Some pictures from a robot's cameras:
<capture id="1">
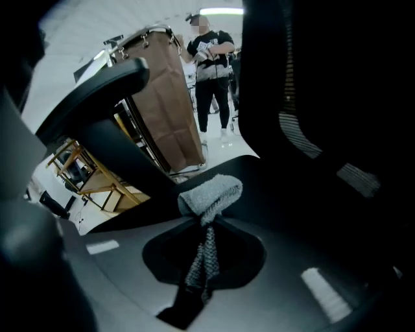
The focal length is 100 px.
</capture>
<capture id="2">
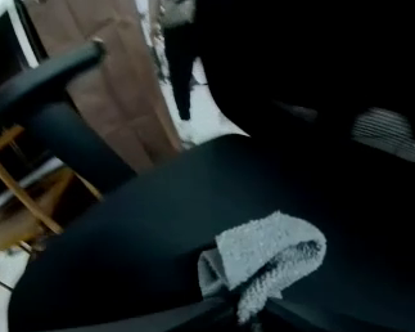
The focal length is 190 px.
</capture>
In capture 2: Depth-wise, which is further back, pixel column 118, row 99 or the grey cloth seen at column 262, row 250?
pixel column 118, row 99
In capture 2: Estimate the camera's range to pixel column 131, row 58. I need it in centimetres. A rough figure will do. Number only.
62
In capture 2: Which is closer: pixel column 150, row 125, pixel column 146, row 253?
pixel column 146, row 253
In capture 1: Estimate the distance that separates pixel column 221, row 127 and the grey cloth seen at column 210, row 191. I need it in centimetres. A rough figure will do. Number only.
140
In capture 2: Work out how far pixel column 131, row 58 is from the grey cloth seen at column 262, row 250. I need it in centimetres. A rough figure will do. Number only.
71
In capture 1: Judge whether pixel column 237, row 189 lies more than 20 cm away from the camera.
No.
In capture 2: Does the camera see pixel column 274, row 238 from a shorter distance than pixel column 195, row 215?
Yes.
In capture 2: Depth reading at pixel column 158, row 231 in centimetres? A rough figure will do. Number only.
20
